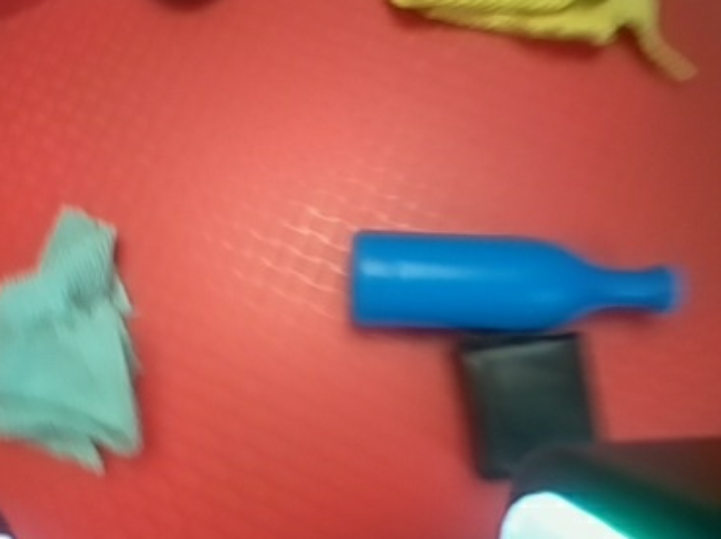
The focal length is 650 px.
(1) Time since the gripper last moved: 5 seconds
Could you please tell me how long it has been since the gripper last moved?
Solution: It has been 5 seconds since the gripper last moved.
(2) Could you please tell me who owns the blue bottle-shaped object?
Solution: I'm sorry, but the photo can't show who owns it.
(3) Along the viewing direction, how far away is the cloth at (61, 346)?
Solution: 220 mm
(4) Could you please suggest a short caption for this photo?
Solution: Assorted objects on a red surface
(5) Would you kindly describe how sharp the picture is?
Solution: Rather blurry and soft.
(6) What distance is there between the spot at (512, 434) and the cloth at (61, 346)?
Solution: 162 mm
